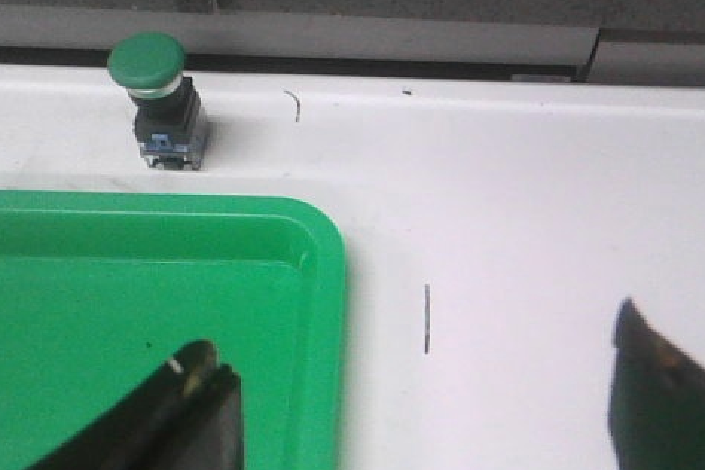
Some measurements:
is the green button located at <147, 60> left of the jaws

Yep.

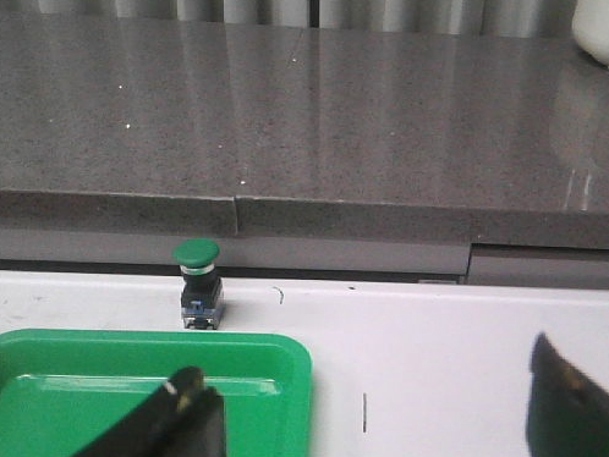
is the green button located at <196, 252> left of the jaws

Yep.

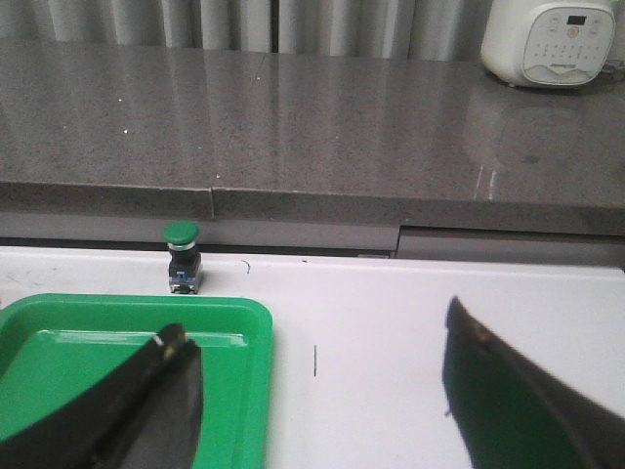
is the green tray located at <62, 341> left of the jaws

Yep.

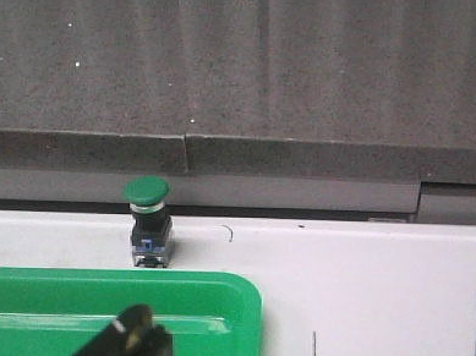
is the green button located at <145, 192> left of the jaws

Yep.

